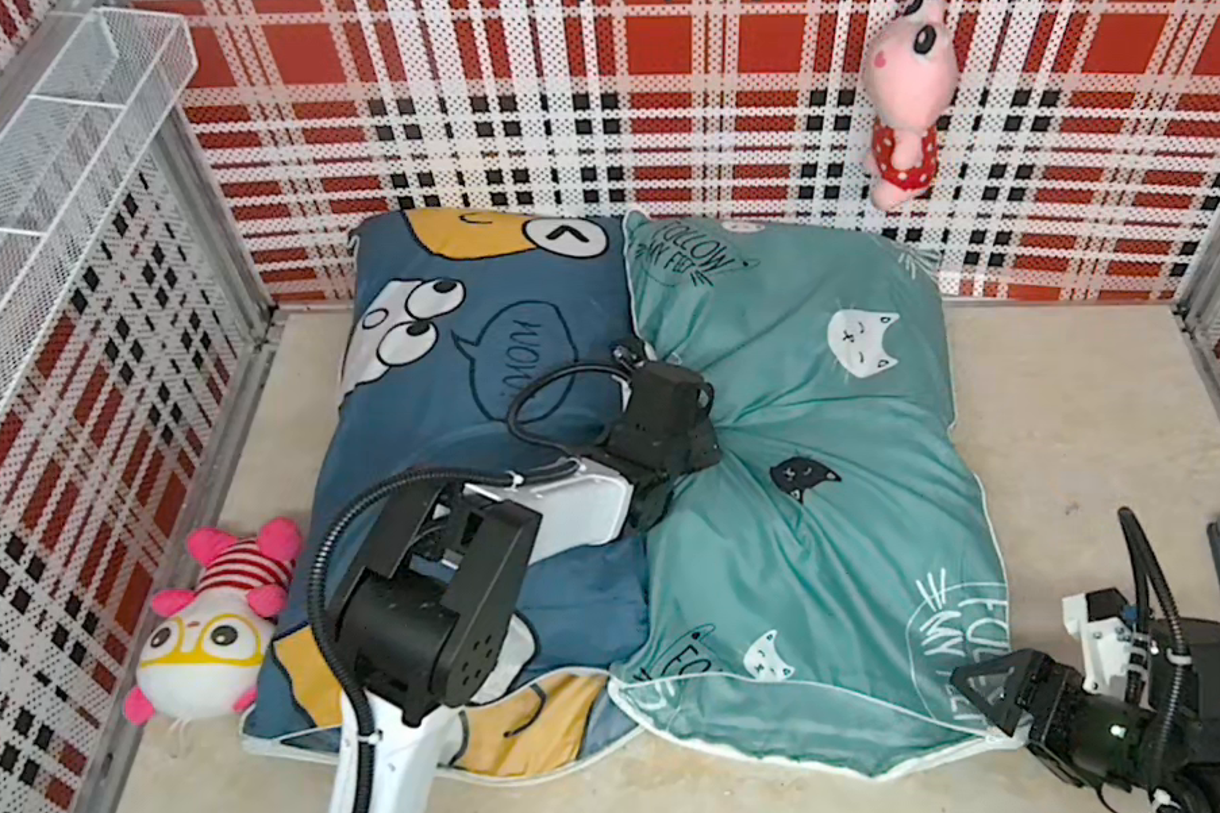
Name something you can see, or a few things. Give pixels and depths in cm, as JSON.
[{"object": "blue cartoon pillowcase pillow", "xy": [474, 339], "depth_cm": 99.7}]
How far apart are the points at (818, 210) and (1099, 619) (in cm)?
60.7
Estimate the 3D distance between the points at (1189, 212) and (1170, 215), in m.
0.02
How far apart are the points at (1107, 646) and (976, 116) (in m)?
0.59
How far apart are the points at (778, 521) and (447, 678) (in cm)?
42.0
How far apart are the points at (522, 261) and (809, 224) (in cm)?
35.8
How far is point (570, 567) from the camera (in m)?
0.87
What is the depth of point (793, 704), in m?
0.91
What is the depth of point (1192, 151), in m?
1.11
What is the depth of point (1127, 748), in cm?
71.9
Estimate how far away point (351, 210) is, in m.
1.18
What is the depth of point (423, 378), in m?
0.98
